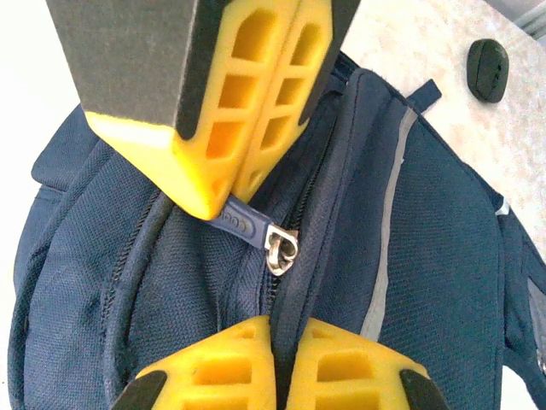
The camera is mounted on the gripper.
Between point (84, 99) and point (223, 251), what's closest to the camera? point (84, 99)
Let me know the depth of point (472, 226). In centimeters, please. 21.2
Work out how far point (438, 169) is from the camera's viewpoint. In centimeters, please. 21.5
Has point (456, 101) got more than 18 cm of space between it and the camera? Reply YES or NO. YES.
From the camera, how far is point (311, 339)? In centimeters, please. 7.7
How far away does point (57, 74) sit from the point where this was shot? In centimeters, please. 22.1
